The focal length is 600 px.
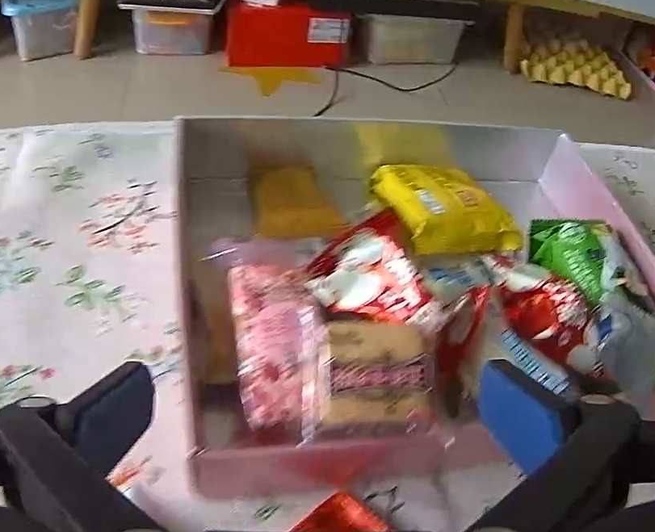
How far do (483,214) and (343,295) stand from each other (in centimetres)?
11.0

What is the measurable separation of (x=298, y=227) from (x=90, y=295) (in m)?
0.108

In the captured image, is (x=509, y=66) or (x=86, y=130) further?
(x=509, y=66)

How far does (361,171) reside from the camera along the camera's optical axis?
358 mm

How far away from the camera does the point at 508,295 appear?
26.2cm

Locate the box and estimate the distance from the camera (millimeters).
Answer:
(321, 467), 208 millimeters

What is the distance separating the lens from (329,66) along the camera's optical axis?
1085 mm

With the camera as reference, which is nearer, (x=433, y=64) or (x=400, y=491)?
(x=400, y=491)

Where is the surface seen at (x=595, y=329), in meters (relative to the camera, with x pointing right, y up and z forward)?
(0.120, -0.030, 0.251)

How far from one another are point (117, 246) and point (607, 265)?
253mm

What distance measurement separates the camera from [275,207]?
0.280 m

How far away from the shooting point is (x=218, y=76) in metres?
1.028

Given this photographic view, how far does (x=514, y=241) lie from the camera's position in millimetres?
311

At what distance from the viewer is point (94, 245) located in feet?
0.980

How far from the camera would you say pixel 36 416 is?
0.089 m

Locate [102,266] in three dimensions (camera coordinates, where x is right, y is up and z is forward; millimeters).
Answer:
(-114, -1, 291)

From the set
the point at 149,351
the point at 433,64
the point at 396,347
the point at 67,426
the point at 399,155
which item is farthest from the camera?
the point at 433,64

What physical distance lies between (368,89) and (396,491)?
3.031ft
